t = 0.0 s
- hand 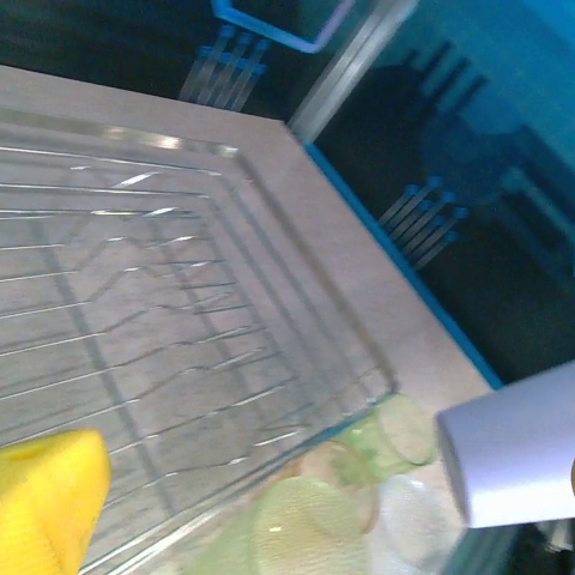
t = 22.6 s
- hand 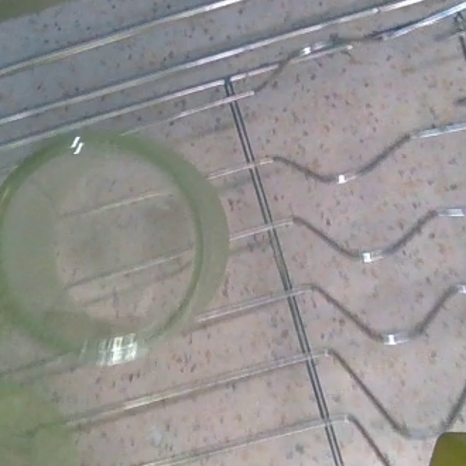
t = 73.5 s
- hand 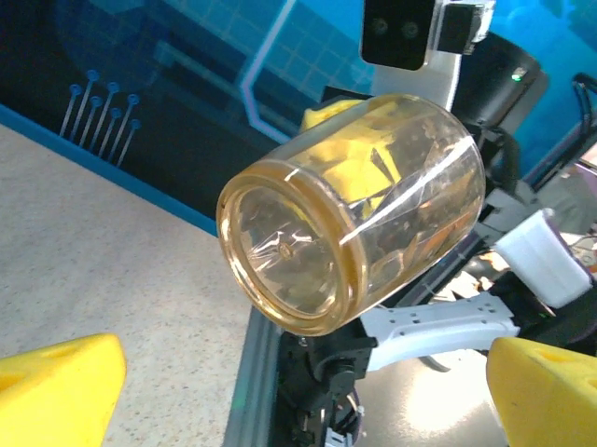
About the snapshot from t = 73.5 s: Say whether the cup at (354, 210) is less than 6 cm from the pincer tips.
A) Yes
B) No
A) Yes

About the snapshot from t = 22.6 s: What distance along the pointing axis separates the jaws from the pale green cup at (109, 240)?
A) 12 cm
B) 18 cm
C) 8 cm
B) 18 cm

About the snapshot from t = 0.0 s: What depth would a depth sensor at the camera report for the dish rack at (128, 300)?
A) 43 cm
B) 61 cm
A) 43 cm

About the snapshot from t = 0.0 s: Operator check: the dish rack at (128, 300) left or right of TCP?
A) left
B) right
A) left

